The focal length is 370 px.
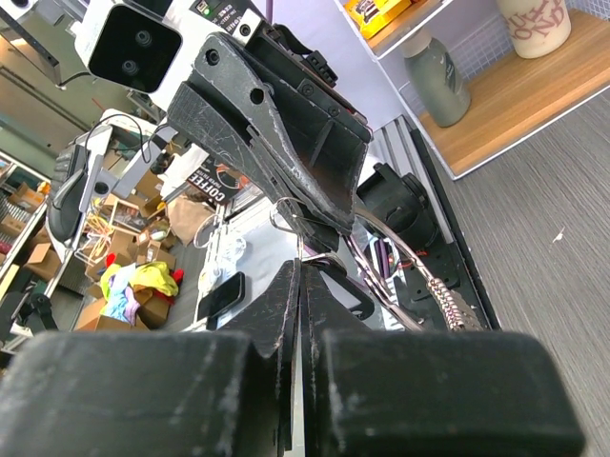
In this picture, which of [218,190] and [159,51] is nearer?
[159,51]

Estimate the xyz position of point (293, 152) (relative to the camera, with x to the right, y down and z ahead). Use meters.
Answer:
(-0.006, -0.033, 0.162)

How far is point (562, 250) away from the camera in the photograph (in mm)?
421

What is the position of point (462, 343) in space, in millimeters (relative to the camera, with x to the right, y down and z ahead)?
(15, 11, 35)

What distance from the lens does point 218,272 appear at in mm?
863

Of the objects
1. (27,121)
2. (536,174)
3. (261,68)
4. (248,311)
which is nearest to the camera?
(248,311)

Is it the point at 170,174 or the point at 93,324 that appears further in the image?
the point at 93,324

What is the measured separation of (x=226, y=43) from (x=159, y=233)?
10.449 feet

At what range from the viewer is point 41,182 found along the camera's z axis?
143.49 inches

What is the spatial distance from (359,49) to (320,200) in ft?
1.944

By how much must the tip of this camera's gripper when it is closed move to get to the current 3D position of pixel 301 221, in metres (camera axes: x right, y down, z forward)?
(0.001, -0.021, 0.003)

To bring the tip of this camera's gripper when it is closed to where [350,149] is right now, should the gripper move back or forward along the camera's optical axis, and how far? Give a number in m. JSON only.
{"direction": "forward", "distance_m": 0.056}

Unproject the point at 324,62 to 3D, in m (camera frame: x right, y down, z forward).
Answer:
(0.016, -0.143, 0.320)

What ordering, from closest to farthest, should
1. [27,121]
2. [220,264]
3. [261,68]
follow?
[261,68]
[220,264]
[27,121]

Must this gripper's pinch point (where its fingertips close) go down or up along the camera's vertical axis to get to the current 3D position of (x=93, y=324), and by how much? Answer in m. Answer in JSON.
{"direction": "down", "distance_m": 0.545}

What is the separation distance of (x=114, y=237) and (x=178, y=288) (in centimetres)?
91.2

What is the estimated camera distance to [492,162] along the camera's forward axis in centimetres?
54.6

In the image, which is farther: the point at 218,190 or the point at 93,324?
the point at 93,324

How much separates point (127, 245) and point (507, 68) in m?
3.140

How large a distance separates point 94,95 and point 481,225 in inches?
185.46

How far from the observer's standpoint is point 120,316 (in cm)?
232.7

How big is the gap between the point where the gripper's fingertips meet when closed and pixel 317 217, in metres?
0.024

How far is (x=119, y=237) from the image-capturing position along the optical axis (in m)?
3.162

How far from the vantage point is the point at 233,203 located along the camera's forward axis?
103.6cm

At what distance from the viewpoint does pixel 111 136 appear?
0.506 m

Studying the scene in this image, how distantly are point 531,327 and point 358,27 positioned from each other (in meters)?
0.413

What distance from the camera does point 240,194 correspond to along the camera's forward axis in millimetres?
1034
